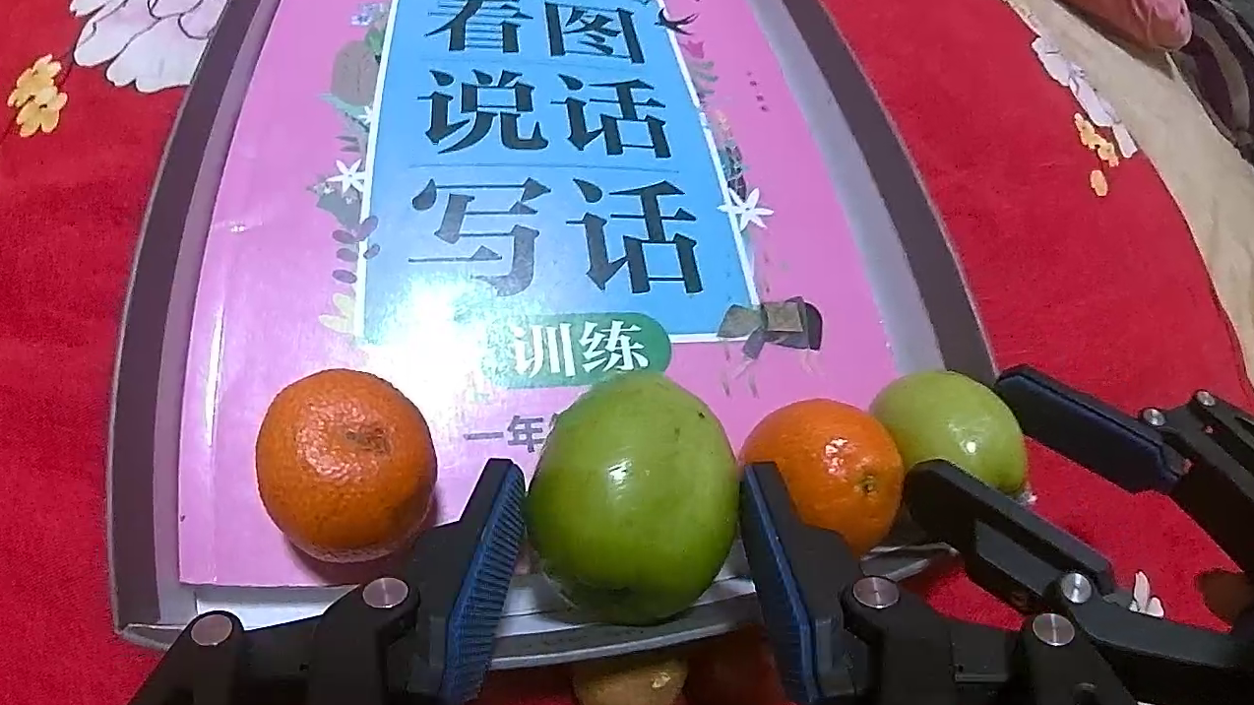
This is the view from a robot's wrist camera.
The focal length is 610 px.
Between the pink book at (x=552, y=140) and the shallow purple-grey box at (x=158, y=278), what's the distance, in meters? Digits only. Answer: 0.126
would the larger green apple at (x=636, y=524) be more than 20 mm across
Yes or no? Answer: Yes
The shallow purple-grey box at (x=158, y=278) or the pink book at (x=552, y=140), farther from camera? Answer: pink book
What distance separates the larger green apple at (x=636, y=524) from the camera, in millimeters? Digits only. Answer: 103
